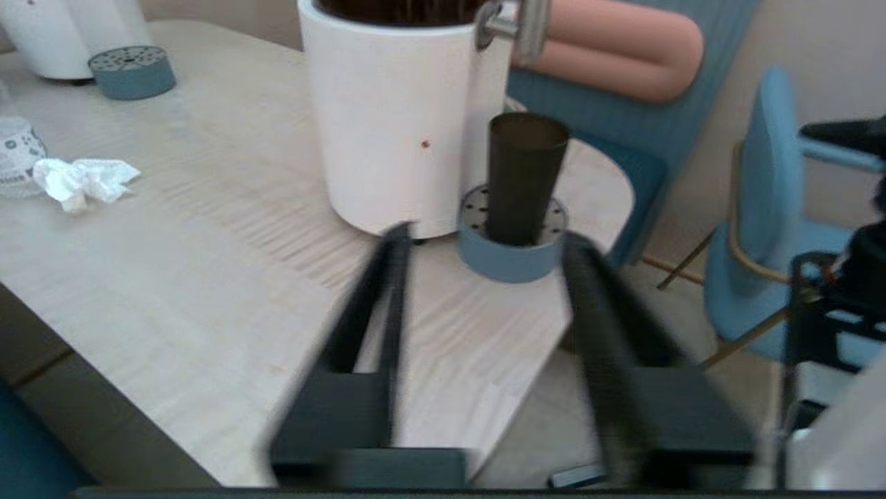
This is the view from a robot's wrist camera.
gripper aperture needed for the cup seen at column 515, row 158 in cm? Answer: About 6.6 centimetres, judging by the image.
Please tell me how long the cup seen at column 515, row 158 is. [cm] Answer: About 13.6 centimetres, I think.
